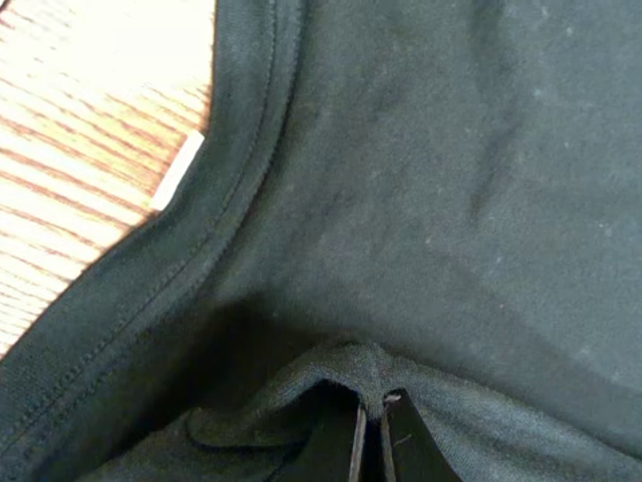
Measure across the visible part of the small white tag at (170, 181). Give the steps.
Actual span ≈ 2.9 cm
Opposite edges: (154, 210), (198, 131)
Span in pixels = √((198 - 154)² + (210 - 131)²) = 90 px
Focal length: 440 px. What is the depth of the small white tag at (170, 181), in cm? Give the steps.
Depth = focal length × actual span / span in pixels = 440 × 2.9 / 90 = 14.2 cm
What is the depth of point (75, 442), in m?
0.133
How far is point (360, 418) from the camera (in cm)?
7.3
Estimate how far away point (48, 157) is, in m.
0.129
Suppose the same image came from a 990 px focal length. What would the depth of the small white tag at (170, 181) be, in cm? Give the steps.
Depth = focal length × actual span / span in pixels = 990 × 2.9 / 90 = 31.9 cm
